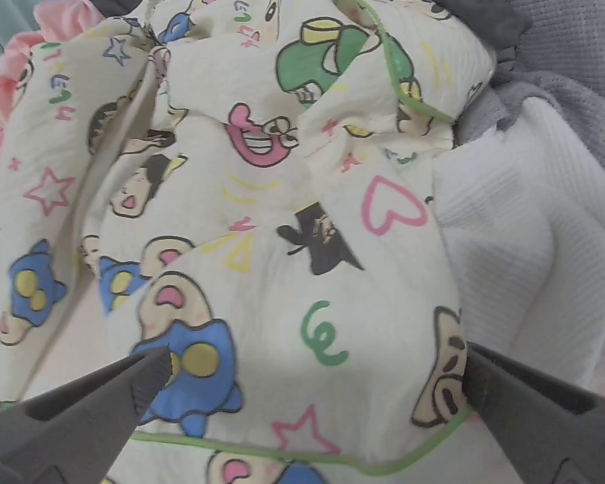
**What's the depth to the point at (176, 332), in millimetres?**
Looks like 99 mm.

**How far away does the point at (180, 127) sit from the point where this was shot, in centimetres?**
Roughly 14.0 cm from the viewpoint.

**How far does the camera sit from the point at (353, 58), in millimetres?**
Around 100 mm.

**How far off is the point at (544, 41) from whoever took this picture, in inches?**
Close to 3.5 in.

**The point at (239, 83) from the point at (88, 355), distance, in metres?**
Estimated: 0.147 m.

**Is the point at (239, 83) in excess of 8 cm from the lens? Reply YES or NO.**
YES

